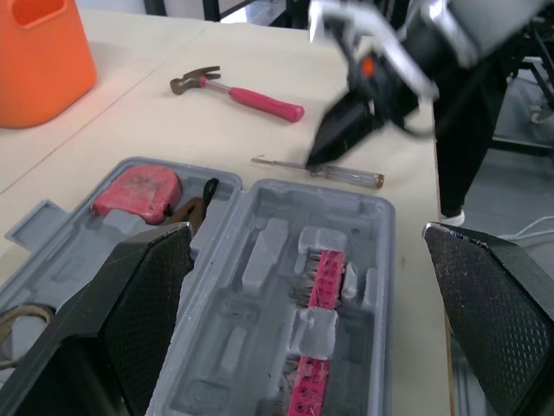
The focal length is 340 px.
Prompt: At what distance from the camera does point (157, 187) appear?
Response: 0.289 metres.

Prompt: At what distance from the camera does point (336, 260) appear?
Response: 0.237 metres.

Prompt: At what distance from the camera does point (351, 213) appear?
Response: 0.281 metres.

